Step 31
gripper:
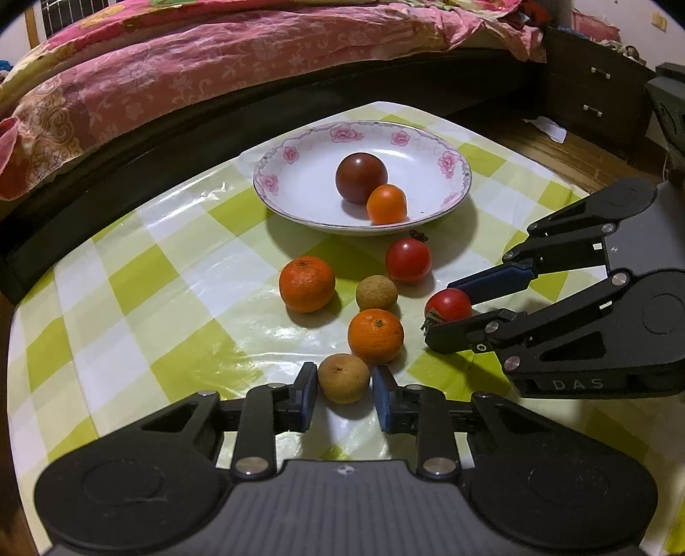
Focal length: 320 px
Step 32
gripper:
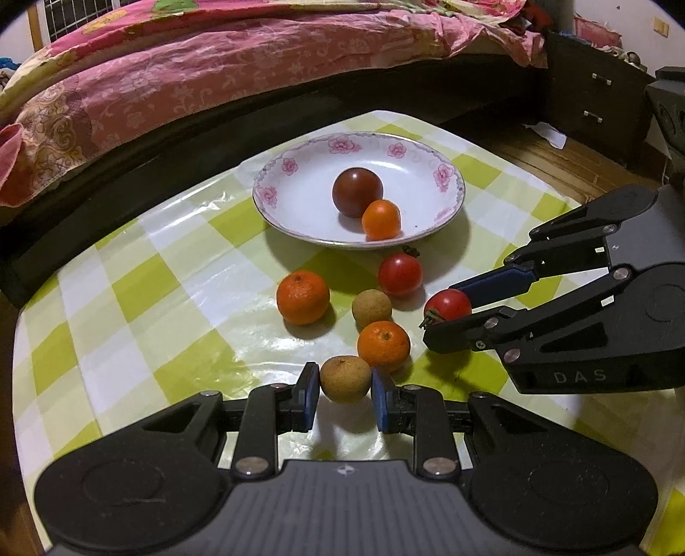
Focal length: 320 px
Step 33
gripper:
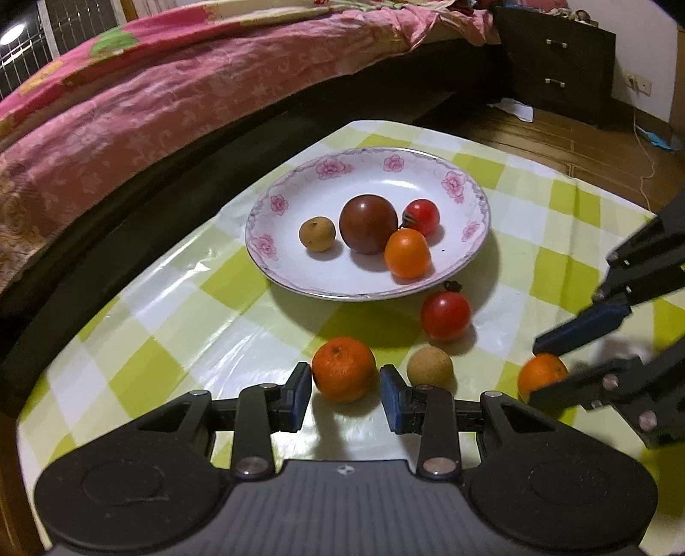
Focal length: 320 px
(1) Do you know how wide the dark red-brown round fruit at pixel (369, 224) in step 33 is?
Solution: 4.0 cm or so.
